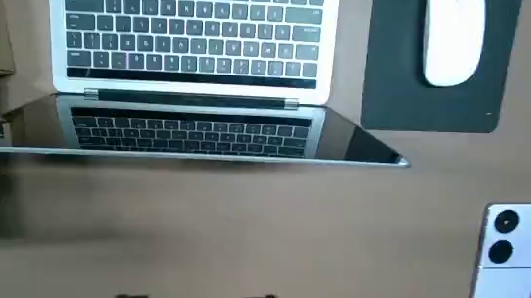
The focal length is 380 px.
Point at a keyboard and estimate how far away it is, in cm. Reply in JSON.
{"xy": [131, 27], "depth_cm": 40.2}
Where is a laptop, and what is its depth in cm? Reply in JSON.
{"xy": [188, 55], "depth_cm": 41.0}
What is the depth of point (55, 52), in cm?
40.6
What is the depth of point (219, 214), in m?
0.457
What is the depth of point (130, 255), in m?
0.466
